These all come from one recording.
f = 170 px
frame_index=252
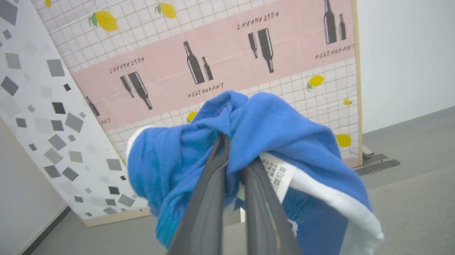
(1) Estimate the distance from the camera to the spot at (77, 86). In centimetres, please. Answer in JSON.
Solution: {"estimate_cm": 78.7}
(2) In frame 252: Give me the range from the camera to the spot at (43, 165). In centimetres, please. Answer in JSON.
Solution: {"estimate_cm": 95.5}
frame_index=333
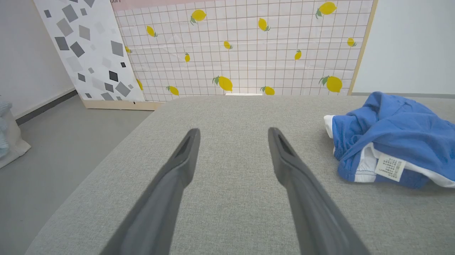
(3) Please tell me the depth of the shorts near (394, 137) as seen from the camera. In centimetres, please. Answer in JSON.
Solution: {"estimate_cm": 20.7}
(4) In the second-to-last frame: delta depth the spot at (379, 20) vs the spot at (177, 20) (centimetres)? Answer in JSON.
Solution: {"estimate_cm": 16.3}
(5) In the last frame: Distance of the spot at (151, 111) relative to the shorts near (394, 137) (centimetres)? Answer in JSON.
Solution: {"estimate_cm": 124.7}
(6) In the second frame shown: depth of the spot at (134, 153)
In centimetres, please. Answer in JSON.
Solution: {"estimate_cm": 34.0}
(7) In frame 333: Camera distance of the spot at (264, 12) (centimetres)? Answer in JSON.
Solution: {"estimate_cm": 78.9}
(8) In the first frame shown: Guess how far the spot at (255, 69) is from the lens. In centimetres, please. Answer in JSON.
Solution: {"estimate_cm": 76.3}
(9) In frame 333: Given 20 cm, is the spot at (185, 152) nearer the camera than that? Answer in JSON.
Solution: {"estimate": true}
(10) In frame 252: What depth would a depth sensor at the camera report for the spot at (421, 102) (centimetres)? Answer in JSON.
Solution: {"estimate_cm": 101.2}
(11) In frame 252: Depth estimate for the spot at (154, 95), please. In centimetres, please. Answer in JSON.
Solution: {"estimate_cm": 80.4}
